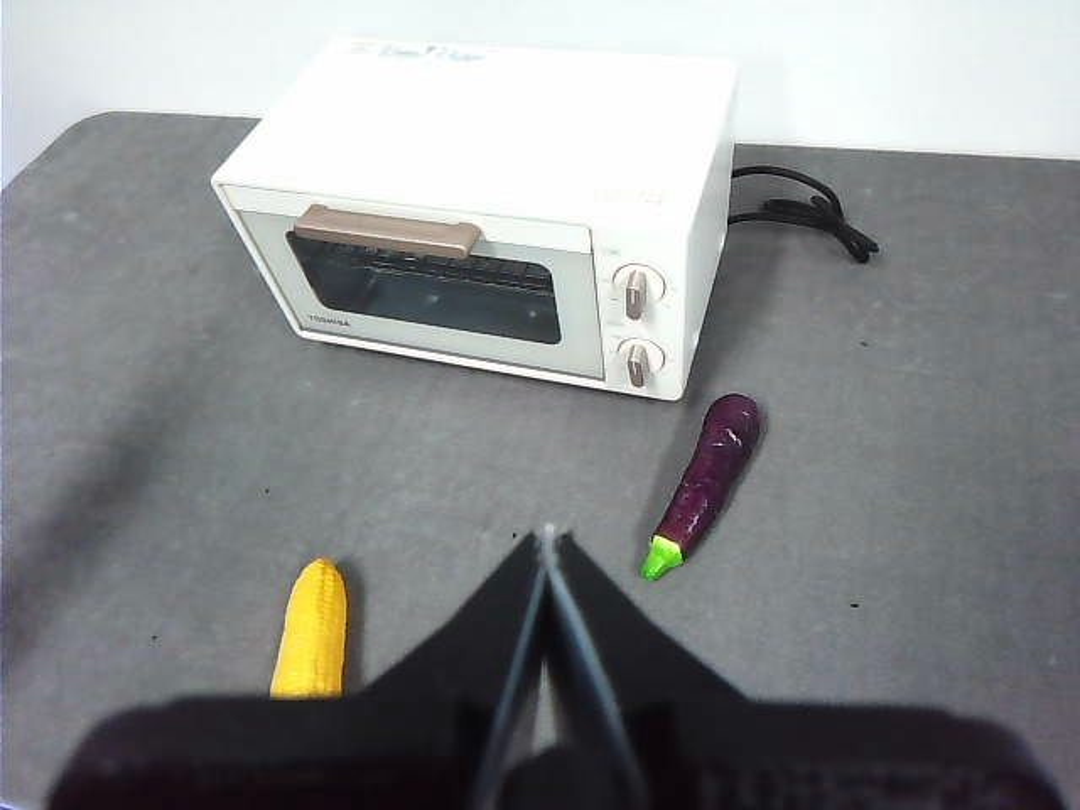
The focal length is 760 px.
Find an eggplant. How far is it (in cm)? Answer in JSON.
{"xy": [726, 442], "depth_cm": 57.2}
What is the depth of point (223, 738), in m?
0.053
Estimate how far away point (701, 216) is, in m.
0.520
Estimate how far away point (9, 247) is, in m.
0.878
